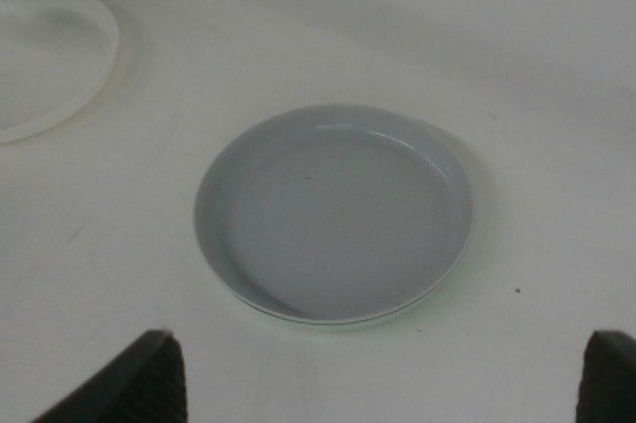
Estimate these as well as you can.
Question: How wide is the grey bowl, so I know how far to open the claw in centimetres? Return JSON.
Answer: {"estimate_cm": 18.6}

Question: Estimate the camera's range to the grey bowl. Give it in centimetres. Return JSON.
Answer: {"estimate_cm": 51.7}

